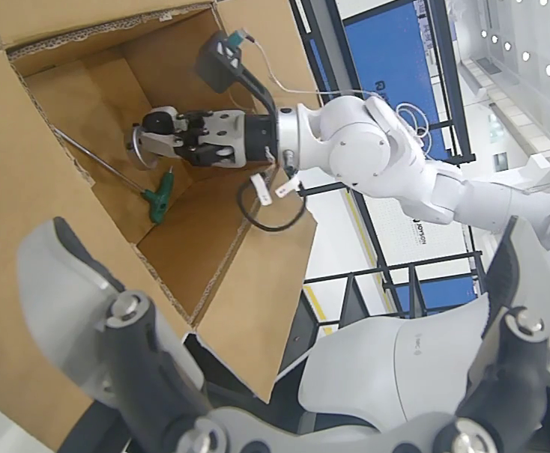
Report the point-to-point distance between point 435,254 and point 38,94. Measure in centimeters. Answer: 380.9 cm.
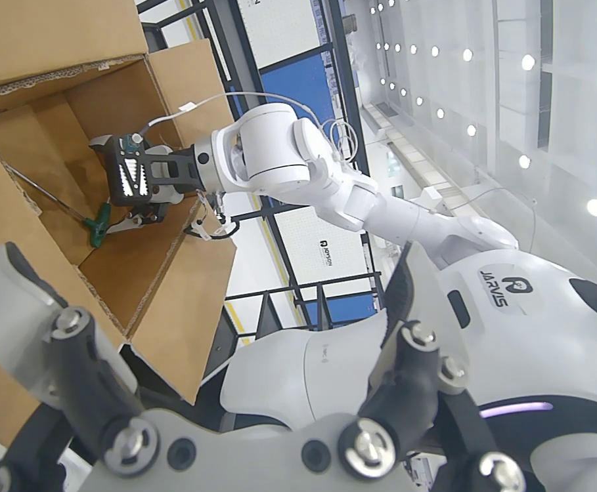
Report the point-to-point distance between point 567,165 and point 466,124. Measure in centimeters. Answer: 166.0 cm.
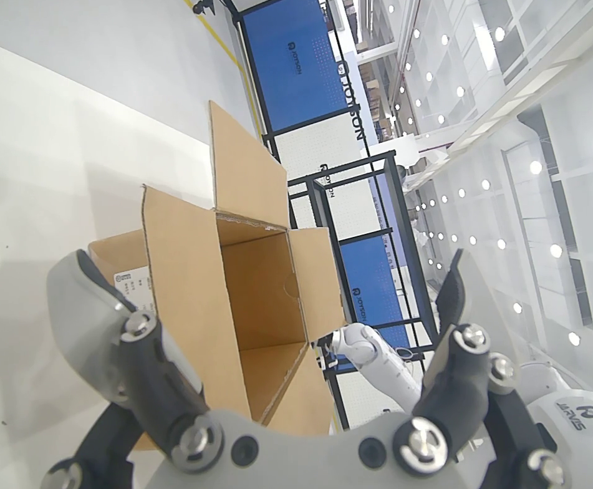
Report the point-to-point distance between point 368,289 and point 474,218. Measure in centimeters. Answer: 372.7 cm.
